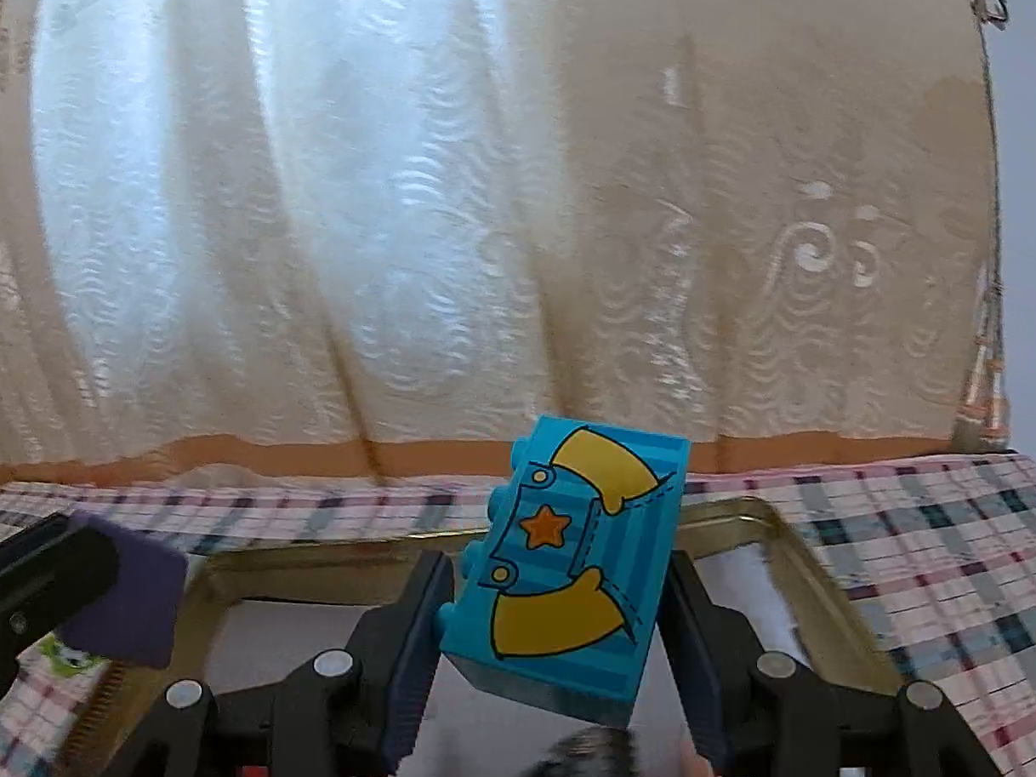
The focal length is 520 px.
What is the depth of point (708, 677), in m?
0.076
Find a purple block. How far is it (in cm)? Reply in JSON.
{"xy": [128, 599], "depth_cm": 10.3}
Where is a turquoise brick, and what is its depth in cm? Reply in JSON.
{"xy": [569, 574], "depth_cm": 10.0}
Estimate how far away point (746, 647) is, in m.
0.083
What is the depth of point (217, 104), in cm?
23.3
